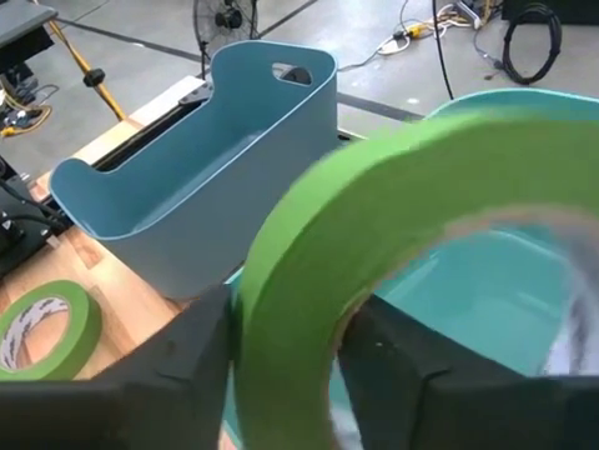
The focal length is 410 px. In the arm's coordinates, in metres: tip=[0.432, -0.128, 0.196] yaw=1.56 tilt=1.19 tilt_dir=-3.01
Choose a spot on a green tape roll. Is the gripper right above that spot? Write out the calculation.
Green tape roll: pixel (350, 213)
Going straight down, the gripper lands at: (285, 296)
Gap right in the image ≈ 0.021 m
Gap up in the image ≈ -0.007 m (as if seen from straight overhead; perspective puts the point's pixel above the landing spot)
Image right, in the arm's axes = (cos(yaw), sin(yaw)) = (cos(1.56), sin(1.56)) = (0.011, 1.000)
Image up, in the arm's axes = (-sin(yaw), cos(yaw)) = (-1.000, 0.011)
Move = gap right × image right + gap up × image up = 0.021 × (0.011, 1.000) + (-0.007) × (-1.000, 0.011) = (0.007, 0.021) m
Target = tip + move = (0.432, -0.128) + (0.007, 0.021) = (0.439, -0.107) m
Length of the move = √(0.007² + 0.021²) = 0.022 m
Lined up (within 0.02 m)? 0.022 ≥ 0.02, so no
